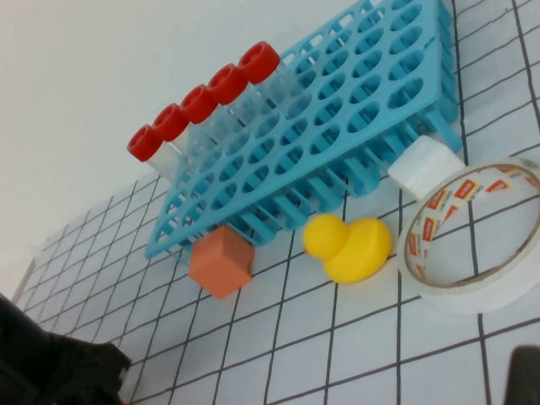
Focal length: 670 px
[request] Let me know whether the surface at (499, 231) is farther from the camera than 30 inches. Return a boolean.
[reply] false
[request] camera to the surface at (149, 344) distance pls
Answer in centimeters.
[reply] The camera is 49.4 centimeters from the surface at (149, 344).
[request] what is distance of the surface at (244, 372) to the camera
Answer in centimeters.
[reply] Approximately 39.8 centimeters.
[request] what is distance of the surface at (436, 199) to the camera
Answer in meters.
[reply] I'd say 0.361 meters.
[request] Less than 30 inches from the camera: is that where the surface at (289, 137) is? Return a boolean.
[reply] true
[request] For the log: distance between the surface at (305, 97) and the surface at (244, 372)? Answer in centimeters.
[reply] About 19.4 centimeters apart.
